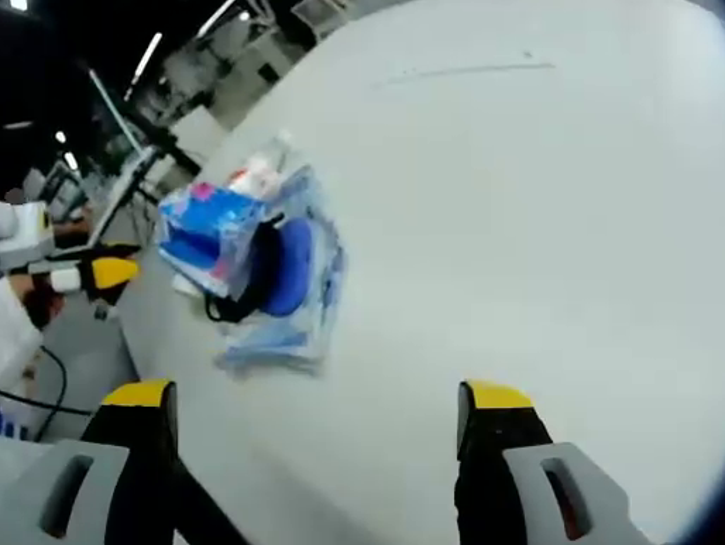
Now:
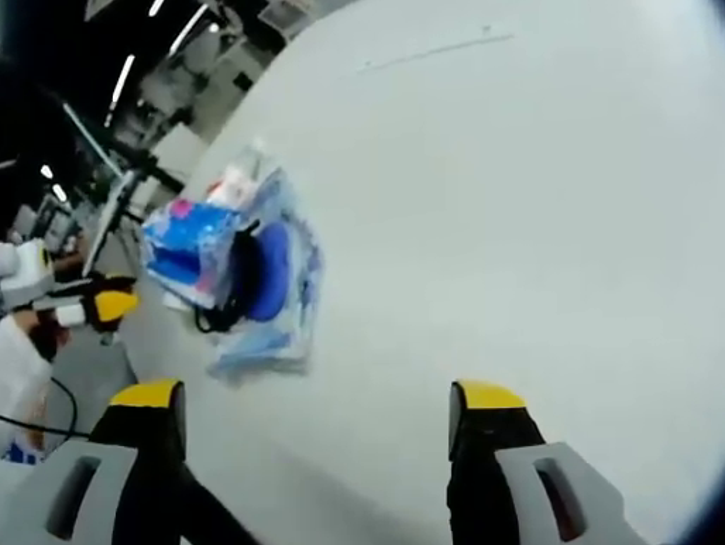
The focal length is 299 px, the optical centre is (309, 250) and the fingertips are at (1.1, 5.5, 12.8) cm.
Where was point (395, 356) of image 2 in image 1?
[414, 365]
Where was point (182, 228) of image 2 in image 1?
[202, 211]
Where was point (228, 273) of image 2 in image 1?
[247, 263]
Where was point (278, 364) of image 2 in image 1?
[292, 362]
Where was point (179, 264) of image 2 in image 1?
[197, 248]
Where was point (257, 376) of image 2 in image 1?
[266, 371]
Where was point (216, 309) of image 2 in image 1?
[229, 299]
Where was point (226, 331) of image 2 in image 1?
[237, 322]
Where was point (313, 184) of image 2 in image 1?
[342, 183]
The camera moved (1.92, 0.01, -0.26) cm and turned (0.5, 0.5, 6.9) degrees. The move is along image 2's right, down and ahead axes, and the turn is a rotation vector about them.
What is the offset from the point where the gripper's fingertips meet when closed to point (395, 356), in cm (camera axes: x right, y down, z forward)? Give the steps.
Same point in image 1: (414, 365)
Lens distortion: too large to triangulate
Depth by eye ≈ 17.5 cm
Right of the camera ≈ 5.4 cm
Down from the camera ≈ 6.7 cm
From the fingertips = (right, down, depth) - fingertips = (5.4, 6.7, 17.5) - (1.1, 5.5, 12.8) = (4.3, 1.2, 4.7) cm
Between the fingers? no
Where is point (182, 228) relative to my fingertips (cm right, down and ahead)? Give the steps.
Same point in image 1: (202, 211)
Lens distortion: too large to triangulate
Depth by eye ≈ 32.2 cm
Right of the camera ≈ -14.7 cm
Down from the camera ≈ -2.6 cm
From the fingertips = (right, down, depth) - fingertips = (-14.7, -2.6, 32.2) - (1.1, 5.5, 12.8) = (-15.8, -8.1, 19.4) cm
Between the fingers? no
